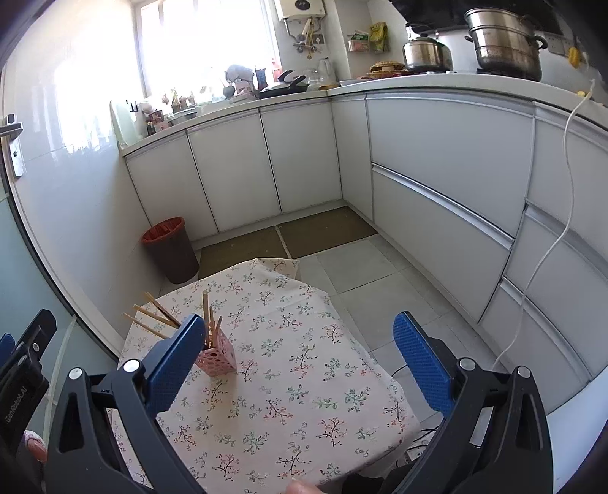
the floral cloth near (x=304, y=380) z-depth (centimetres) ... 40.7
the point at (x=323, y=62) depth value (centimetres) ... 131.1
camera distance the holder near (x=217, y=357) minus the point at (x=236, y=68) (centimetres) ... -72.3
